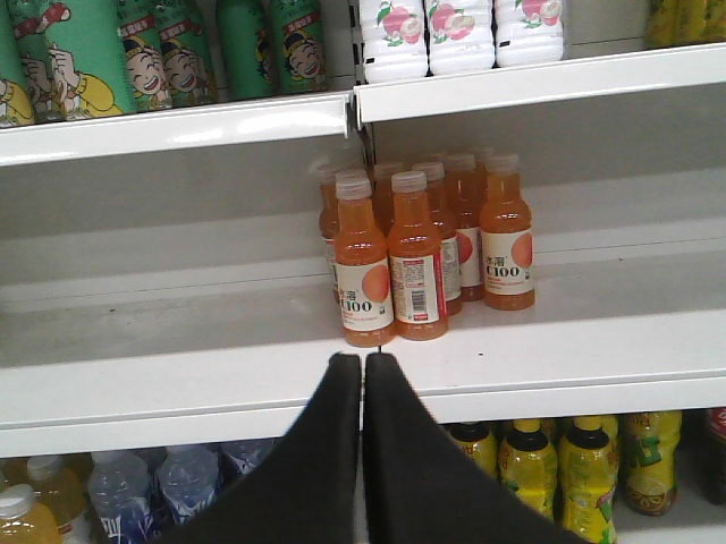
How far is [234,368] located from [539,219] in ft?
1.612

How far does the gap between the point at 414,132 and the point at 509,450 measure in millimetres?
448

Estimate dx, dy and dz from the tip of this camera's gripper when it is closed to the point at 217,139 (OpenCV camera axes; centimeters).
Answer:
(-12.0, -12.9, 35.6)

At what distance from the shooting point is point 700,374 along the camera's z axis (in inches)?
20.89

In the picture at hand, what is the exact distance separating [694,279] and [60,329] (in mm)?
882

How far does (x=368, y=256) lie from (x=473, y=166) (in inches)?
8.16

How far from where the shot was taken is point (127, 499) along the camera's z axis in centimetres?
69.1

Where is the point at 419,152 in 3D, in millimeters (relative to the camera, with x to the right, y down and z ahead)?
(89, -154, 828)

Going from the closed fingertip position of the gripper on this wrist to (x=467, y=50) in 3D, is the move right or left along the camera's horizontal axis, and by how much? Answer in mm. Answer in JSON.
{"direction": "right", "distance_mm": 101}

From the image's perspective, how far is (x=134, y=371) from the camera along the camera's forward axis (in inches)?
26.54

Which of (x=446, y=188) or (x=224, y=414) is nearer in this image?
(x=224, y=414)

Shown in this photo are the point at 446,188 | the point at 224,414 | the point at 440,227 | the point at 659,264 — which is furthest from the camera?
the point at 659,264

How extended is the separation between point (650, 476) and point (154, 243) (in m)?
0.771

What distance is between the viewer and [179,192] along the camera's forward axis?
2.798 feet

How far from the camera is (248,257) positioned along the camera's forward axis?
34.57 inches

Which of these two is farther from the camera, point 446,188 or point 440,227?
point 446,188

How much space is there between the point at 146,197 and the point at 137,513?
44.1cm

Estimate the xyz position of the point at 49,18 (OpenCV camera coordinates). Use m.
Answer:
(-0.270, -0.208, 0.492)

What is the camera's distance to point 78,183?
0.856 metres

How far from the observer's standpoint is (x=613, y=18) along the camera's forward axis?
744 millimetres

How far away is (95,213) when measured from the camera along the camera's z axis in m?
0.869

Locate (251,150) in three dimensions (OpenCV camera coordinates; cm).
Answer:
(-15.9, -15.7, 82.7)

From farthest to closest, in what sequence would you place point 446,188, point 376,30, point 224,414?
point 446,188, point 224,414, point 376,30

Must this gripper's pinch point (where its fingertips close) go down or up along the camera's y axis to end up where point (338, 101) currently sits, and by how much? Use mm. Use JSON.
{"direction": "up", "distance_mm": 159}

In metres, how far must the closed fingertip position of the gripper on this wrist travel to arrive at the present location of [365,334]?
0.538

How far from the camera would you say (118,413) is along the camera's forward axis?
585 millimetres
